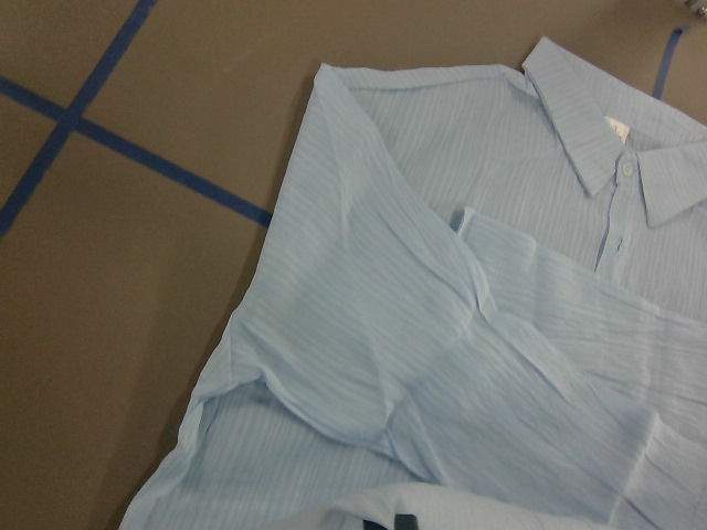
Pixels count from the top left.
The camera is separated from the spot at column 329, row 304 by 0.345 m.
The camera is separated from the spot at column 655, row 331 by 0.416 m.
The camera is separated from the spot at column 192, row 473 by 0.301 m.
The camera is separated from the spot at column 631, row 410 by 0.395 m.
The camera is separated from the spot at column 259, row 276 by 0.335 m.
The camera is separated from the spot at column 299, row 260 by 0.345 m.
